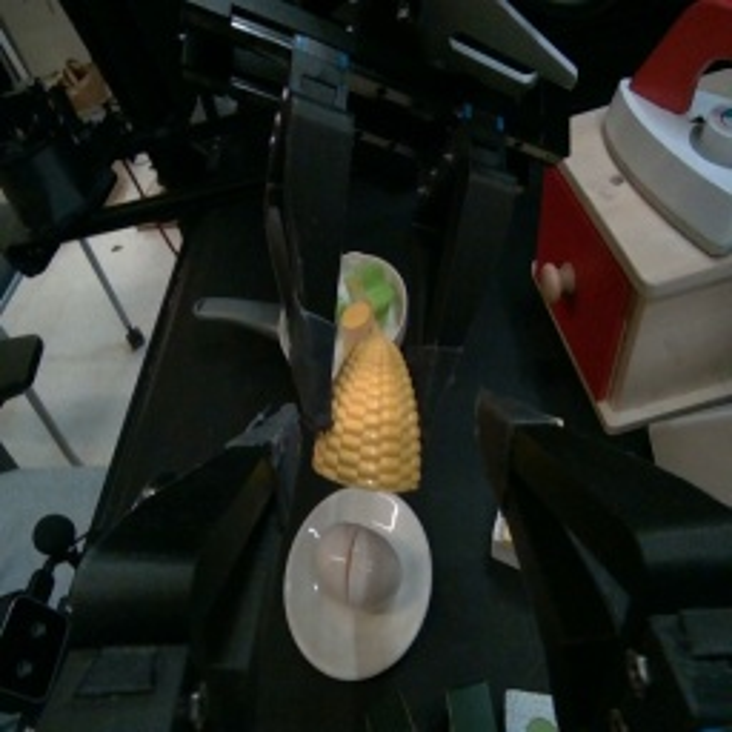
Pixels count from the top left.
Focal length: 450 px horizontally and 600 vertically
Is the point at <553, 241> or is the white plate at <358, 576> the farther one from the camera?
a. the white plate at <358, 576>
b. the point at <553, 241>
b.
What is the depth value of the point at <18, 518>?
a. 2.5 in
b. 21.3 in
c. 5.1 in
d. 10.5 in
b.
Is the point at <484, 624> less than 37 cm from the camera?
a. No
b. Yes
b.
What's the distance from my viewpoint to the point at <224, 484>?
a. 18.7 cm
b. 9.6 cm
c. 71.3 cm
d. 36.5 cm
b.
